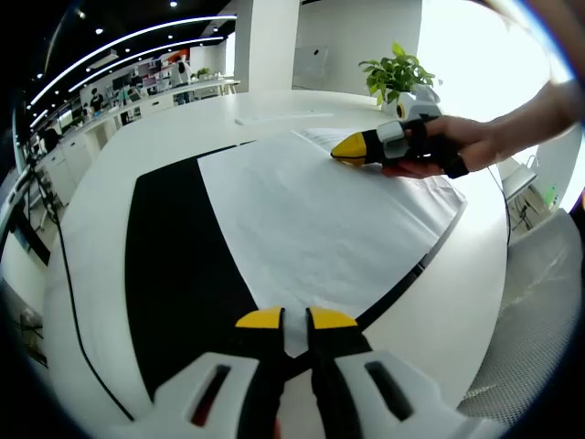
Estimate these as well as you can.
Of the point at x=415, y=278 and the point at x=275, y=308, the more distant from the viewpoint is the point at x=415, y=278.
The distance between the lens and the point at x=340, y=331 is eighty-one millimetres.
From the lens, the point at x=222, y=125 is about three hundred ninety-four millimetres away.
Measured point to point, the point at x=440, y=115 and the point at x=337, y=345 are two hundred eighty-two millimetres apart.
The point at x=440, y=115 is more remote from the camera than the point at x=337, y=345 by one hundred six millimetres.
